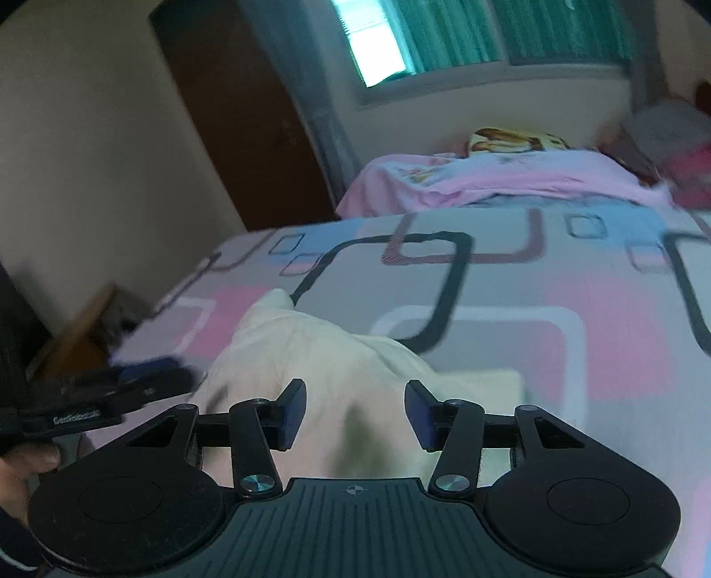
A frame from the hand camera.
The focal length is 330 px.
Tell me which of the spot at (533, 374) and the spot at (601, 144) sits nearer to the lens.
The spot at (533, 374).
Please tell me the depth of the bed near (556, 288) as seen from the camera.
37.1 centimeters.
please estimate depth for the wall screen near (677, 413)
Not in view.
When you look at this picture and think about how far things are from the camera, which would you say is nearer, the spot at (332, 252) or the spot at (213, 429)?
The spot at (213, 429).
